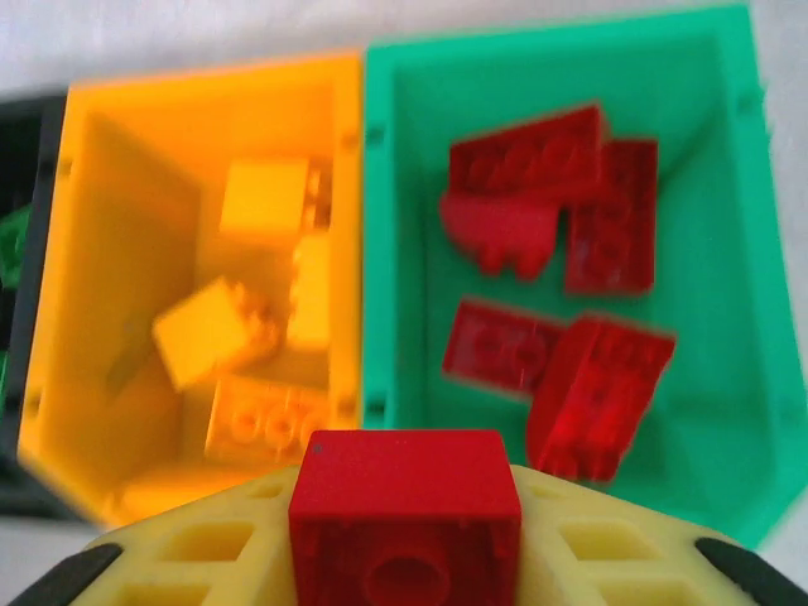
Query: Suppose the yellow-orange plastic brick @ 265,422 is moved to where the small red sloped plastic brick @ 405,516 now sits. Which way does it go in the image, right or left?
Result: Right.
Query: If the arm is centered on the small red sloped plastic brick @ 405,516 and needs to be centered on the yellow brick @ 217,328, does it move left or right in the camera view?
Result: Left.
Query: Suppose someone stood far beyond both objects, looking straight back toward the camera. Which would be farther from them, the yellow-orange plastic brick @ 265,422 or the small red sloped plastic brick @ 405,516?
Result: The small red sloped plastic brick.
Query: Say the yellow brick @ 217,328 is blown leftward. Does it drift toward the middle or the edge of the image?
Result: The edge.
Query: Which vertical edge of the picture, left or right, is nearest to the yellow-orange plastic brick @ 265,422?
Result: Left.
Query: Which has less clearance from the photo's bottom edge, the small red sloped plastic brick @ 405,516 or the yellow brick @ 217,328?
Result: The small red sloped plastic brick.
